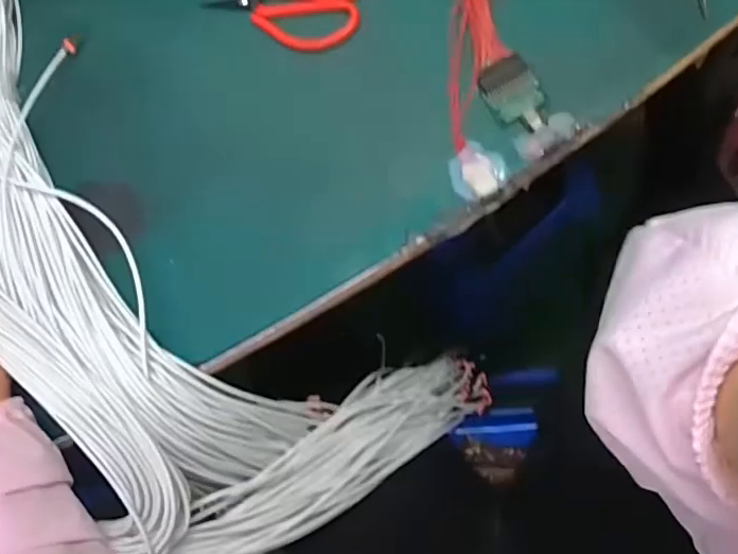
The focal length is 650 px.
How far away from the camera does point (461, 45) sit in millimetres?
407

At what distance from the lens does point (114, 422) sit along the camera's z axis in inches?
15.16

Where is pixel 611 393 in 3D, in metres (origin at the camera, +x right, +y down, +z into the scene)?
(0.059, 0.031, 0.152)

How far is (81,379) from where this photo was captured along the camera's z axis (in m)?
0.386

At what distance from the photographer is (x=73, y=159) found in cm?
46.2

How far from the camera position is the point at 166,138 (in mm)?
453

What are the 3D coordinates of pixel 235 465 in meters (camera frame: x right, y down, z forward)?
(-0.090, 0.137, 0.447)

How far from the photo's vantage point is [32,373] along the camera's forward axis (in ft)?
1.257

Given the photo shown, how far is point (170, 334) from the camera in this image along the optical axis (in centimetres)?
42.2

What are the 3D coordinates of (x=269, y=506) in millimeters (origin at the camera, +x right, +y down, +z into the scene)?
(-70, 177, 471)

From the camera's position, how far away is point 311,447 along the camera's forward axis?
499 millimetres

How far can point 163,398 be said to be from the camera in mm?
400
